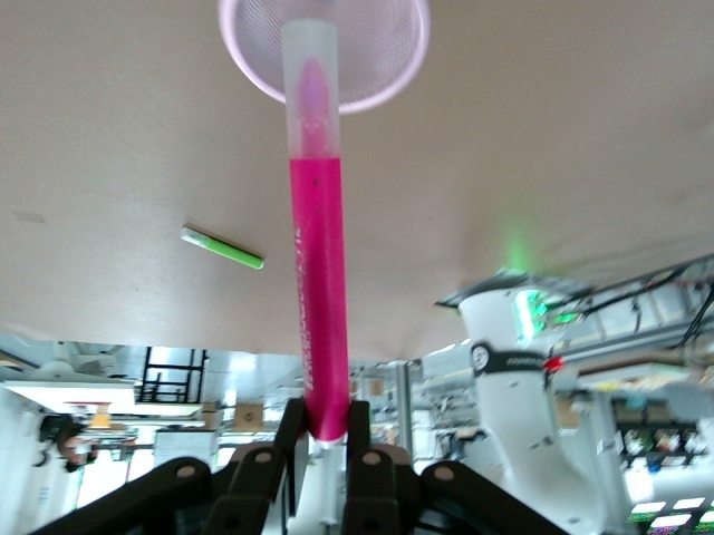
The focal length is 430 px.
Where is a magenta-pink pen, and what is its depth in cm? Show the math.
Position in the image: (308, 39)
Edge pixels: (295, 231), (343, 230)
Span in pixels = √((343 - 295)² + (231 - 230)²) = 48 px
Physical span ≈ 1.4 cm
Depth = focal length × physical span / span in pixels = 430 × 1.4 / 48 = 12.5 cm
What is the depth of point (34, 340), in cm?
108.2
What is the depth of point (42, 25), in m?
0.284
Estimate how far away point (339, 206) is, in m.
0.129
